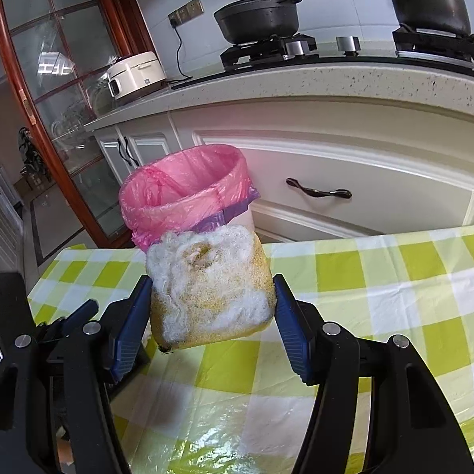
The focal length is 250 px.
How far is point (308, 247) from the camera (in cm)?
29.8
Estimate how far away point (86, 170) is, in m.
1.312
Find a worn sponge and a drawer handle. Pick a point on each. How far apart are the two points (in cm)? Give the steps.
Worn sponge: pixel (214, 292), depth ≈ 10.6 cm
Drawer handle: pixel (340, 193), depth ≈ 36.7 cm
Offset across the image ≈ 22.5 cm
Depth offset = 36.7 − 10.6 = 26.1 cm
Straight-line distance = √(offset across the image² + depth offset²) = √(22.5² + 26.1²) = 34.5 cm
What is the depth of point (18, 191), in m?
4.020
